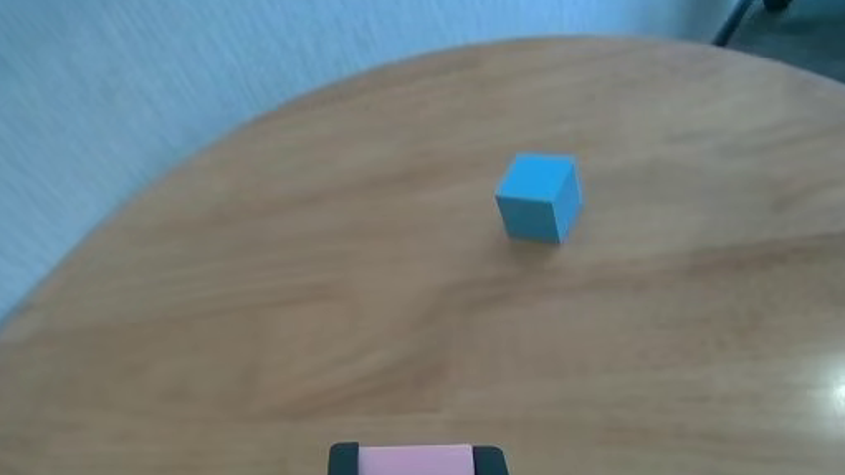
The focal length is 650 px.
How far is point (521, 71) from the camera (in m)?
0.427
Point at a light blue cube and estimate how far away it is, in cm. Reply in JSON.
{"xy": [539, 192], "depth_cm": 30.8}
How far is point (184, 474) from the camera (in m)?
0.321
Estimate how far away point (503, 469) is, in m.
0.160
